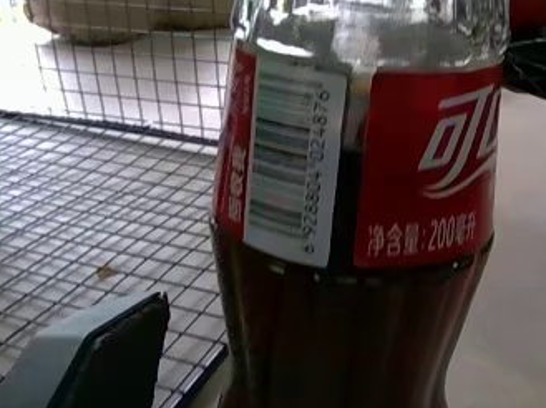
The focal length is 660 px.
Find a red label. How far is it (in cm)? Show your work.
Location: (427, 186)
Edge pixels: (421, 265), (434, 74)
Apparent span = √((434 − 421)² + (265 − 74)²) = 191 px
Actual span ≈ 3.2 cm
Distance from the camera = focal length × actual span ÷ apparent span = 660 × 3.2 ÷ 191 = 11.1 cm
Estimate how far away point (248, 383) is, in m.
0.136
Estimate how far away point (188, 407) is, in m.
0.184
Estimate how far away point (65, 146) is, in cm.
35.3
